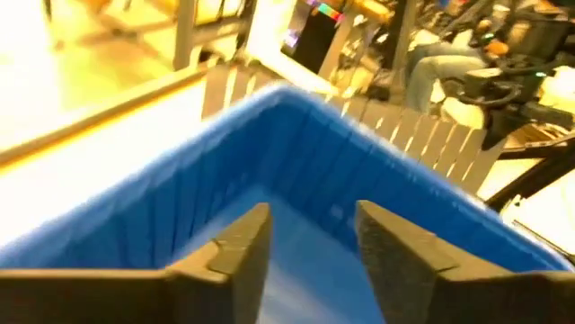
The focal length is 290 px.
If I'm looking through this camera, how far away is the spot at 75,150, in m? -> Approximately 0.463 m
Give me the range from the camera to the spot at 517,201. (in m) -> Approximately 0.595 m
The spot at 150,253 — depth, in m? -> Approximately 0.321 m
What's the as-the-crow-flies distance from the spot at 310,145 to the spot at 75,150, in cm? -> Approximately 37.5 cm
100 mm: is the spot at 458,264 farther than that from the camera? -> No
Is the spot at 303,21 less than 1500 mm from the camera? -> No
